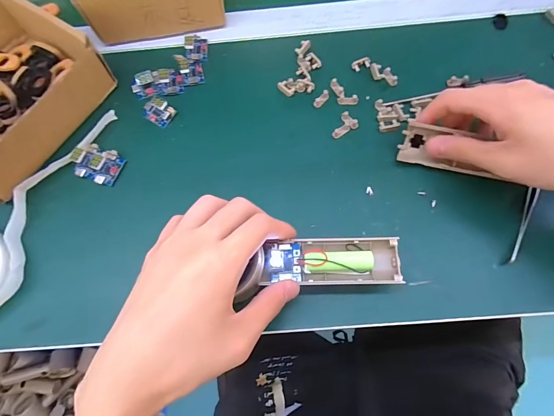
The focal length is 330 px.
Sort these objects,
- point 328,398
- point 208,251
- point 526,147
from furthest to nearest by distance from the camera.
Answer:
point 328,398
point 526,147
point 208,251

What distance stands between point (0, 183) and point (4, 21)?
0.187 metres

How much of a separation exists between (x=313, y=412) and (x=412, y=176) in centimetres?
27.5

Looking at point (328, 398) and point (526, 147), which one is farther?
point (328, 398)

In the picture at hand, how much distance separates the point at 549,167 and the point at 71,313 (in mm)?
398

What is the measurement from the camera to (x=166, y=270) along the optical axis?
196 millimetres

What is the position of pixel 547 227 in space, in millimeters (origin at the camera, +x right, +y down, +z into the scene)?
(231, 16, 280)

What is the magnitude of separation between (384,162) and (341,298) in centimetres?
12.8

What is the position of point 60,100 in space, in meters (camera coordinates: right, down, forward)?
(-0.195, -0.097, 0.295)

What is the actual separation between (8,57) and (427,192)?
1.416 ft

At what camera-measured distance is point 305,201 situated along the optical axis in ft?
0.965

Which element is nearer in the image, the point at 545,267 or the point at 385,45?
the point at 545,267

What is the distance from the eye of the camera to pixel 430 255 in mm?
275

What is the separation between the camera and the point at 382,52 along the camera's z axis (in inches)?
13.53

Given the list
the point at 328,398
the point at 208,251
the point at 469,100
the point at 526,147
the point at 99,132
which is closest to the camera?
the point at 208,251

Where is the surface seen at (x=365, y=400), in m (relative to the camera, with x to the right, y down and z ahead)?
(0.096, 0.207, 0.353)

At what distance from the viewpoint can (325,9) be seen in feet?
1.170

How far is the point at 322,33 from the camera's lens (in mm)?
352

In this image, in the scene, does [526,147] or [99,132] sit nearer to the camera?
[526,147]

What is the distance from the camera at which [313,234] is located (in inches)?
11.12

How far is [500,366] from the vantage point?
1.377 ft

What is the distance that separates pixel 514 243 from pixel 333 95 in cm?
20.3

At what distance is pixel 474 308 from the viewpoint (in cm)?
26.2
